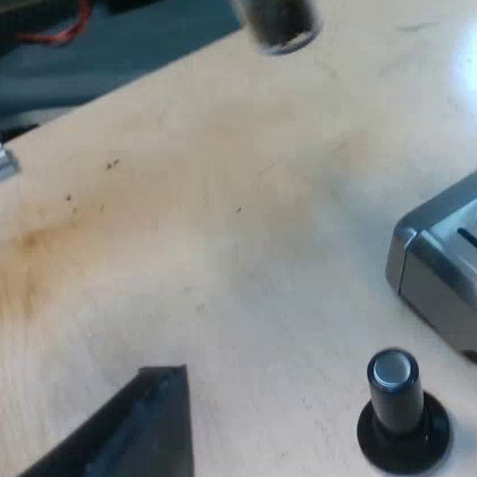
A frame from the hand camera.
In reality, the black-knobbed tamper at 400,412 is 5 cm wide.
Given the black-knobbed tamper at 400,412 and the pale wooden counter at 195,215, the farther one from the lens is the pale wooden counter.
